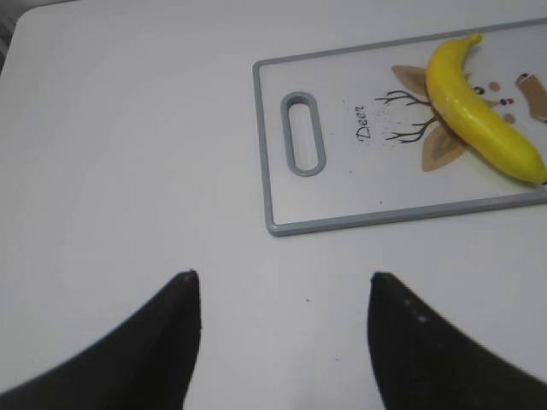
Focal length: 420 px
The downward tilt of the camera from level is 63°.
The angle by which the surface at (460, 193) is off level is 1°.
